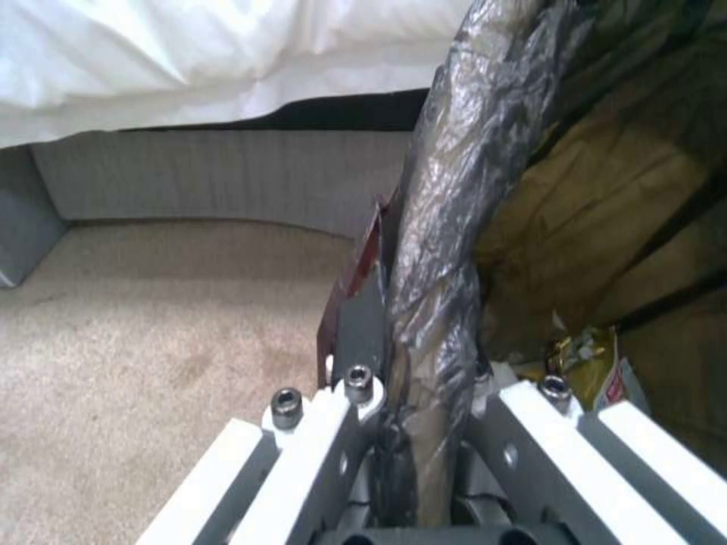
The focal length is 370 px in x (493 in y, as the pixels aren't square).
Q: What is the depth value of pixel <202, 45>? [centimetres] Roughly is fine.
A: 37
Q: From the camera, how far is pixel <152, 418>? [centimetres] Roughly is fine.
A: 46
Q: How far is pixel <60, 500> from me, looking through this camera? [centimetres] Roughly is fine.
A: 40
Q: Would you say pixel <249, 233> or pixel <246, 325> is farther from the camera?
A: pixel <249, 233>
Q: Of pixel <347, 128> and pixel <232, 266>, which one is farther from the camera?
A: pixel <232, 266>
